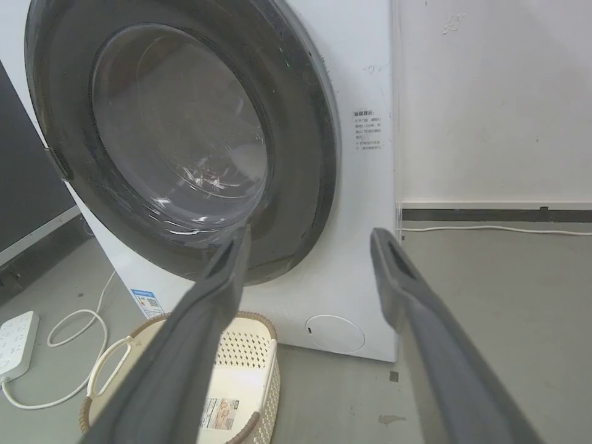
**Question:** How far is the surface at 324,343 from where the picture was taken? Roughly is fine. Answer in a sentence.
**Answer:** I'd say 60 cm.

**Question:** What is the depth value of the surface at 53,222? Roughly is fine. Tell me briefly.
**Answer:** Close to 113 cm.

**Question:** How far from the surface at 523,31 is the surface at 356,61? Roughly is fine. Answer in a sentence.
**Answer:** They're about 62 cm apart.

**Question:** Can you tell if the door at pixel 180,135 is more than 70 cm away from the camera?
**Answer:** no

